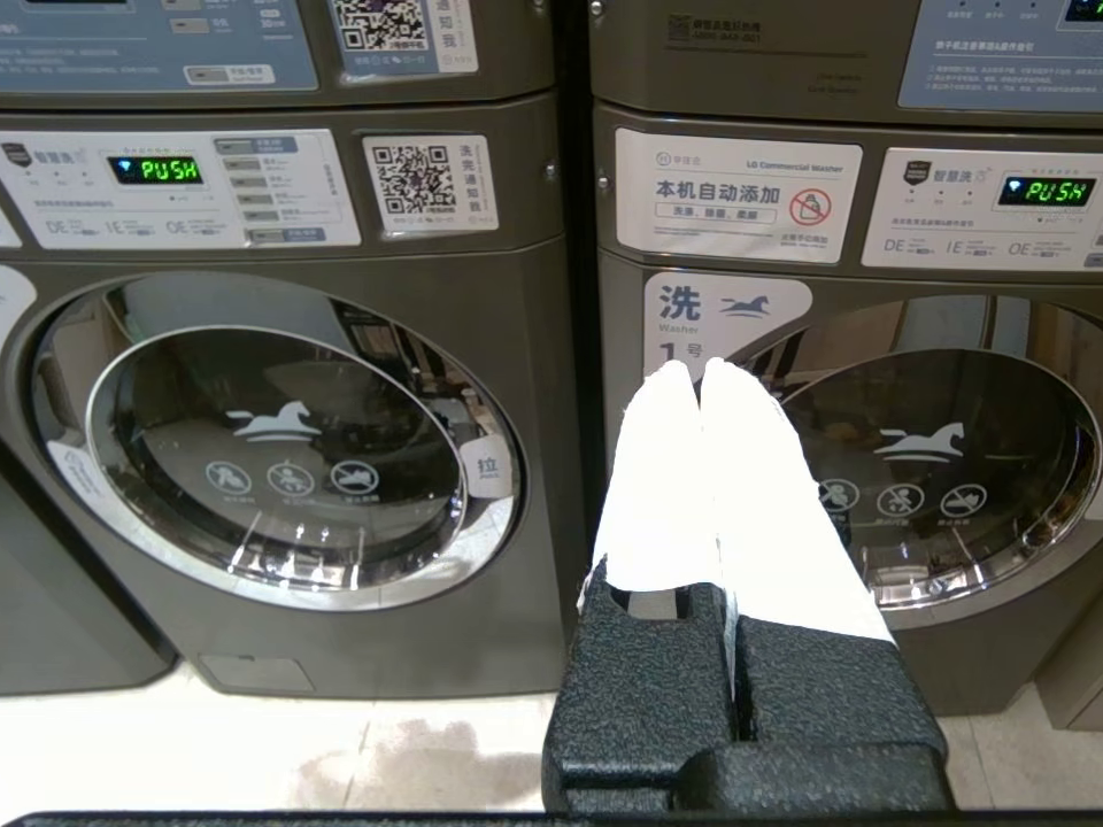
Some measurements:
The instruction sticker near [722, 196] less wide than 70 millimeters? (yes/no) No.
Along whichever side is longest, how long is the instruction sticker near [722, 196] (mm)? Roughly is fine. Around 193 millimeters.
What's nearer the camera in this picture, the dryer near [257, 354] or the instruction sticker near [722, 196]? The instruction sticker.
